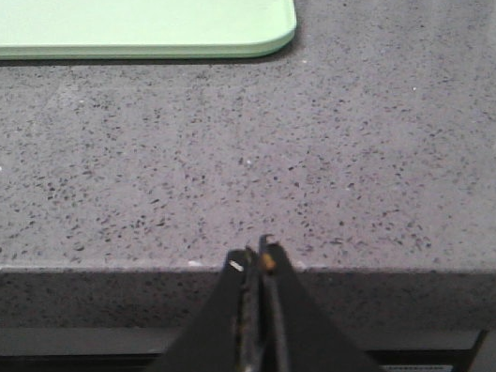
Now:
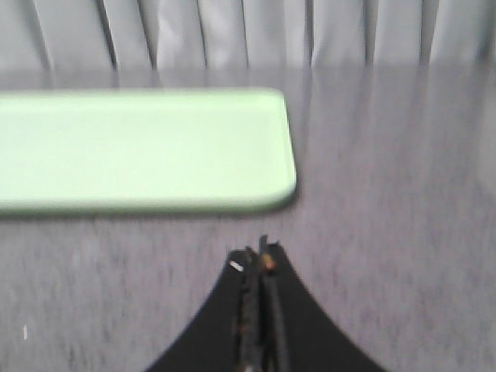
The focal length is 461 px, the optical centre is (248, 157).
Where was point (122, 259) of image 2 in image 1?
[106, 103]
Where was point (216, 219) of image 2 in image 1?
[208, 65]
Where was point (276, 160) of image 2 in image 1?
[274, 7]
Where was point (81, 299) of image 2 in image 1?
[63, 139]
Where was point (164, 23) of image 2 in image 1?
out of view
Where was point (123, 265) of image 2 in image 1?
[107, 108]
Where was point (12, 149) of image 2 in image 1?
out of view
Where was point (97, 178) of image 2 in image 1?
[75, 25]
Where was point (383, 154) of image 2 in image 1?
[393, 0]
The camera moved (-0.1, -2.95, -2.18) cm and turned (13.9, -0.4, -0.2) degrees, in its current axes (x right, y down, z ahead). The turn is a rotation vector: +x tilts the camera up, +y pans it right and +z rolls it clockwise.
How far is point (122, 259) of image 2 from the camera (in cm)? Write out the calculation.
Match in image 1: (106, 103)
Lens distortion: small
Without the rotation = (106, 103) rotated by (-13.9, 0.4, 0.2) degrees = (109, 215)
Parallax in y = 215 - 259 = -44 px
Pixels from centre = 215 - 157 = 58 px
Depth = (focal length * move down - pixels from centre * move ahead) / parallax = (461 * (-2.95) - 58 * (-2.18)) / (-44) = (-1359.95 - (-126.44)) / (-44) = -1233.51 / (-44) = 28.0 cm
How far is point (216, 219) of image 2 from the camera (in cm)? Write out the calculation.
Match in image 1: (208, 65)
Lens distortion: small
Without the rotation = (208, 65) rotated by (-13.9, 0.4, 0.2) degrees = (212, 178)
Parallax in y = 178 - 219 = -41 px
Pixels from centre = 178 - 157 = 21 px
Depth = (focal length * move down - pixels from centre * move ahead) / parallax = (461 * (-2.95) - 21 * (-2.18)) / (-41) = (-1359.95 - (-45.78)) / (-41) = -1314.17 / (-41) = 32.1 cm
